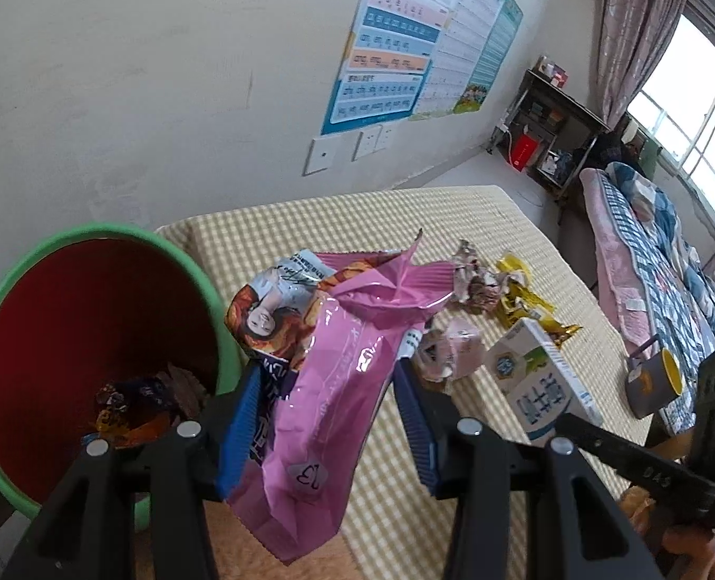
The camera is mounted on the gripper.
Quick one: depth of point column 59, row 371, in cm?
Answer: About 23.6 cm
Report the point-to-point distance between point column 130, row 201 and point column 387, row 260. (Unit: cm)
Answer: About 40.8 cm
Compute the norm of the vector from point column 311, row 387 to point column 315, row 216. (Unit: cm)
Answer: About 27.4 cm
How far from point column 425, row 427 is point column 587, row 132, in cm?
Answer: About 281.4 cm
